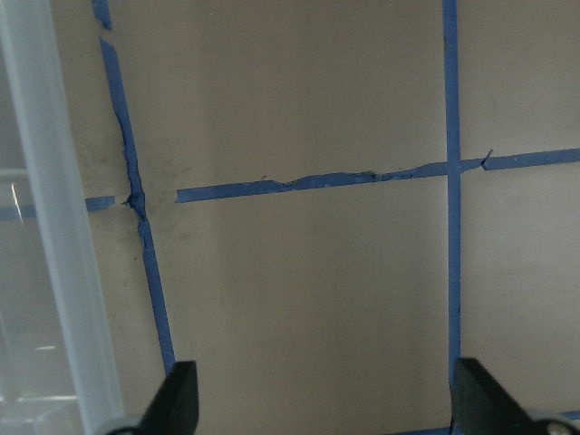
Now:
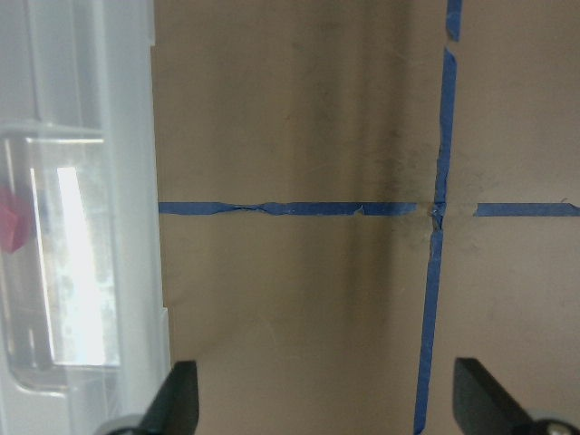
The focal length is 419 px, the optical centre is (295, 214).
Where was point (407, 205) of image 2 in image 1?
[104, 199]
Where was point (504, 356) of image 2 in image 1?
[245, 337]
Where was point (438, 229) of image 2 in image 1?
[143, 220]
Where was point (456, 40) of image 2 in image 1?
[109, 28]
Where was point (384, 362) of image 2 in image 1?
[126, 356]
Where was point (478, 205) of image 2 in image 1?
[178, 191]
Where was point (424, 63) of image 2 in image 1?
[82, 55]
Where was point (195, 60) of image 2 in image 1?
out of view
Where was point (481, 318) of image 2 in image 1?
[211, 302]
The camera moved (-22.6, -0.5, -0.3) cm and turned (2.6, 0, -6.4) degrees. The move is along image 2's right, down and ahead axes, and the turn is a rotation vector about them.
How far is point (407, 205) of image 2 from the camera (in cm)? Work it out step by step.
In image 1: (104, 199)
Lens distortion: small
With the camera's turn undone = (104, 199) rotated by (-2.6, 0, 6.4) degrees = (106, 197)
Disparity in x = 106 - 407 = -301 px
Pixels from centre = 106 - 295 = -189 px
Depth = (focal length · move right - pixels from centre · move ahead) / disparity = (419 · (-22.6) - (-189) · (-0.3)) / (-301) = (-9469.4 - 56.7) / (-301) = -9526.1 / (-301) = 31.6 cm
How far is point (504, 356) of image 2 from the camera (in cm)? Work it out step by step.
In image 1: (245, 337)
Lens distortion: small
With the camera's turn undone = (245, 337) rotated by (-2.6, 0, 6.4) degrees = (230, 351)
Disparity in x = 230 - 504 = -274 px
Pixels from centre = 230 - 295 = -65 px
Depth = (focal length · move right - pixels from centre · move ahead) / disparity = (419 · (-22.6) - (-65) · (-0.3)) / (-274) = (-9469.4 - 19.5) / (-274) = -9488.9 / (-274) = 34.6 cm
